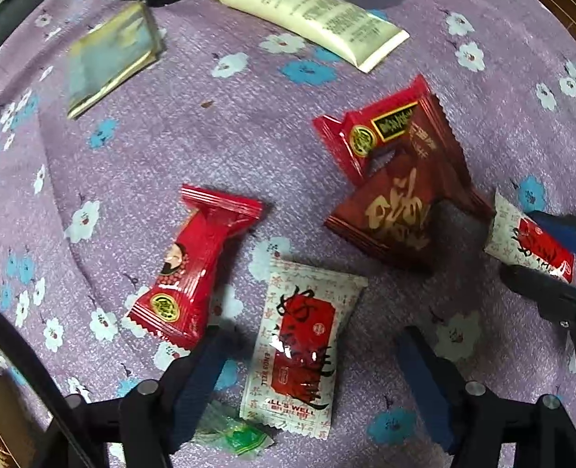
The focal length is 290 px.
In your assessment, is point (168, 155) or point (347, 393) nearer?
point (347, 393)

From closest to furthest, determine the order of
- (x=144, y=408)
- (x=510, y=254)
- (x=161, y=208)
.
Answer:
(x=144, y=408) → (x=510, y=254) → (x=161, y=208)

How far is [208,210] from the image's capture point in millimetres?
110

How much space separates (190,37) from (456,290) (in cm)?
21.6

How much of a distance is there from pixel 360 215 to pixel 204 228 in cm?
6.1

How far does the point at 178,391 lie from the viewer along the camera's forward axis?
6.9cm

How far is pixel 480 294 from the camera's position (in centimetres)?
10.9

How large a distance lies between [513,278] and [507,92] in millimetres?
117

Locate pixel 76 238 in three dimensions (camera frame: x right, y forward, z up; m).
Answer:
(-0.118, 0.127, 0.000)

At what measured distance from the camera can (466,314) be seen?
108 mm

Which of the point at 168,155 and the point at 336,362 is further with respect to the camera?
the point at 168,155

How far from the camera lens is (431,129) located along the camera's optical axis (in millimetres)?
85

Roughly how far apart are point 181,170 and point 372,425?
14.8cm

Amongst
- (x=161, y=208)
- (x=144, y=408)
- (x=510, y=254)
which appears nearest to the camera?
(x=144, y=408)

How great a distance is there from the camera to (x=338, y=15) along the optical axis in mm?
127

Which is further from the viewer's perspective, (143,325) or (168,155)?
(168,155)

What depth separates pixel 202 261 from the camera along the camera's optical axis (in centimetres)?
10.5

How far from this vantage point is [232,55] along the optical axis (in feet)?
0.462

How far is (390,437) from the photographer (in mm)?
101

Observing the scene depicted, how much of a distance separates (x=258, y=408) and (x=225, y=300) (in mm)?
48

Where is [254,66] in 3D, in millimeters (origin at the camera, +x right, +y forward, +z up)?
(-20, 137, 92)

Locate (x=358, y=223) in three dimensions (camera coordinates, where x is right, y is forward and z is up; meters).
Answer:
(0.028, 0.113, 0.004)

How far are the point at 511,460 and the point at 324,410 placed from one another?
12.9 centimetres
